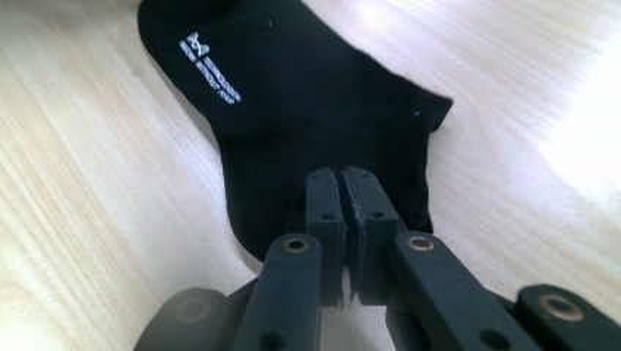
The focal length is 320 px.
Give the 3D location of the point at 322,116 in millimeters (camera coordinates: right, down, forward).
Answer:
(5, -24, 131)

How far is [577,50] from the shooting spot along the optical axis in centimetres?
17.1

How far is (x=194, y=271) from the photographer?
107 millimetres

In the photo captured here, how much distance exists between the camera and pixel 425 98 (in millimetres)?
140

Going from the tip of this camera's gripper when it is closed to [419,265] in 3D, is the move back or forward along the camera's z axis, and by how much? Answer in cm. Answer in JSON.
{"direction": "back", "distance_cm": 5.3}

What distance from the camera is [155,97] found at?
145 mm

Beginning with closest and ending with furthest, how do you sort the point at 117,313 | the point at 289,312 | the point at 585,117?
1. the point at 289,312
2. the point at 117,313
3. the point at 585,117

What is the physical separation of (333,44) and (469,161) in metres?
0.088

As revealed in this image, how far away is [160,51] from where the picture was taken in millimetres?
156

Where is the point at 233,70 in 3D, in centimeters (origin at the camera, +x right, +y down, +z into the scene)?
(-3.5, -4.8, 14.8)

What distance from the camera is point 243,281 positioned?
0.106 metres

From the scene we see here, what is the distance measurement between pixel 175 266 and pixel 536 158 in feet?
0.493

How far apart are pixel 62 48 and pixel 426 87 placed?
0.597ft

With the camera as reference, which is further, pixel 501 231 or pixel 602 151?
pixel 602 151

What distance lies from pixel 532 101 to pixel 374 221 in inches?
5.16

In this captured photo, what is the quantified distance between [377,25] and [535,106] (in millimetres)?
90

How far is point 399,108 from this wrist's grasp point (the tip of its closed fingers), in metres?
0.050

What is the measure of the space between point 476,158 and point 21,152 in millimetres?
187

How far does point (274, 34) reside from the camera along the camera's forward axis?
164mm

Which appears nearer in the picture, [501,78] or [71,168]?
[71,168]

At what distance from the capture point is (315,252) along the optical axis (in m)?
0.062

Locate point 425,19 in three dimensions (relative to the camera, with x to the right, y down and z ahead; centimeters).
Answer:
(6.6, -8.9, 18.0)

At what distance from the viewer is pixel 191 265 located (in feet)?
0.354

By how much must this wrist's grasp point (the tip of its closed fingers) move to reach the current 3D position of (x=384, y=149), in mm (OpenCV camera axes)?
(19, -16, 7)

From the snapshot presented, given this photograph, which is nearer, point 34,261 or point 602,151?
point 34,261

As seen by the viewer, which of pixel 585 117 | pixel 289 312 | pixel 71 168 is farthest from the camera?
pixel 585 117

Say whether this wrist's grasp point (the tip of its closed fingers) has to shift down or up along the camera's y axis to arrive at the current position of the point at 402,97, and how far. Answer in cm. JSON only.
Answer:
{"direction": "up", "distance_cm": 4.1}
